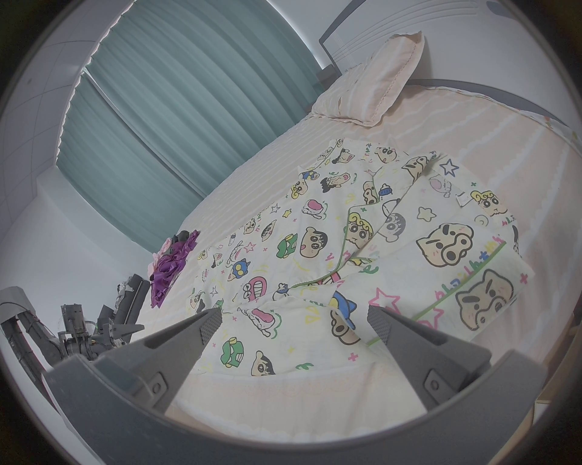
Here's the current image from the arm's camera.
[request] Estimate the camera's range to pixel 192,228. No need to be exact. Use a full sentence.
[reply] Along the camera's viewing axis, pixel 192,228 is 0.90 m out.
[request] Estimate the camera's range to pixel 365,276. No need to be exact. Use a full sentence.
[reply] Along the camera's viewing axis, pixel 365,276 is 0.13 m out.
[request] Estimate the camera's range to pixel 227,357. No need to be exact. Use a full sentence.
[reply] Along the camera's viewing axis, pixel 227,357 is 0.18 m out.
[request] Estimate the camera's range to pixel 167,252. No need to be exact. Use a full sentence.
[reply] Along the camera's viewing axis, pixel 167,252 is 0.64 m out.
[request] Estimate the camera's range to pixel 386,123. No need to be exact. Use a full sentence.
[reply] Along the camera's viewing axis, pixel 386,123 is 0.32 m out.
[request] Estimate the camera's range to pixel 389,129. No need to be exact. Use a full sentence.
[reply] Along the camera's viewing axis, pixel 389,129 is 0.30 m out.
